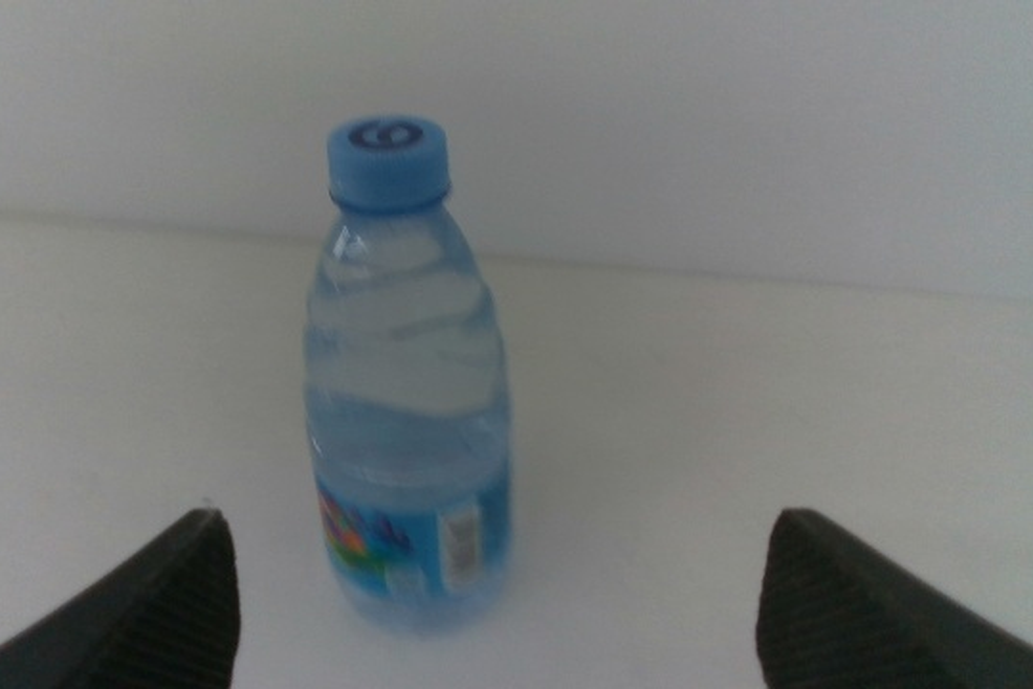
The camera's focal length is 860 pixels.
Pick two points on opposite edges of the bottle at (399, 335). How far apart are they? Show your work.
Real span ≈ 16.6 cm
Endpoints: (373, 117), (434, 626)
Apparent span = √((434 − 373)² + (626 − 117)²) = 513 px
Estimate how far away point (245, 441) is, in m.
0.387
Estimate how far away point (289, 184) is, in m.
0.531
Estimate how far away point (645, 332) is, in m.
0.457
